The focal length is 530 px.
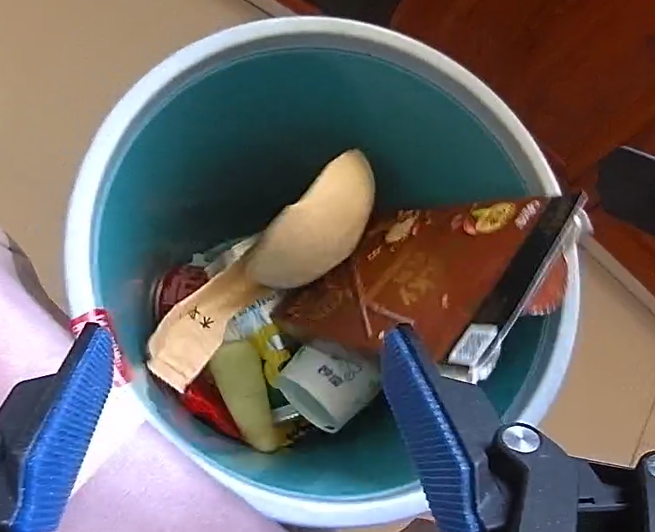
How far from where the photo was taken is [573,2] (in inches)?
17.34

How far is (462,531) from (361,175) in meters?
0.240

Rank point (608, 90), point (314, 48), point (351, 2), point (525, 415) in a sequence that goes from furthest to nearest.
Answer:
point (351, 2)
point (608, 90)
point (314, 48)
point (525, 415)

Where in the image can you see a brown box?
[430, 281]

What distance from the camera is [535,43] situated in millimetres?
511

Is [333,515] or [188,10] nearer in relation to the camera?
[333,515]

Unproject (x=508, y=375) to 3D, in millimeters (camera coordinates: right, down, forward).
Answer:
(89, 54, 242)

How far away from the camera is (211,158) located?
29.7 cm

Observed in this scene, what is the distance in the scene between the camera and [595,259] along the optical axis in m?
0.788

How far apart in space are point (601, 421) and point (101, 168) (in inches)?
31.12

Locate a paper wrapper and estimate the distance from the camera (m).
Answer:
(195, 332), 0.286 m

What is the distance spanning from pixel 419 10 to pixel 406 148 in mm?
354

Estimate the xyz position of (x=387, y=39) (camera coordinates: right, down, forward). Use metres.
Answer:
(0.033, -0.112, 0.248)

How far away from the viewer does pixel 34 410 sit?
0.080 meters

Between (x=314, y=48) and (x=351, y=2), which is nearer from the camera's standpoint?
(x=314, y=48)

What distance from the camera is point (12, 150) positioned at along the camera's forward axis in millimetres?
612

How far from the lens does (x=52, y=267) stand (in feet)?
1.946

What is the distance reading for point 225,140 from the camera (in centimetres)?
28.9

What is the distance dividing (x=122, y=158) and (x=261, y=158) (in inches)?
5.06

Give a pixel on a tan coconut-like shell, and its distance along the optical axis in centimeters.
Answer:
(319, 230), 28.4 centimeters

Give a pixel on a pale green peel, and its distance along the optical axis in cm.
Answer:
[246, 392], 33.0 cm
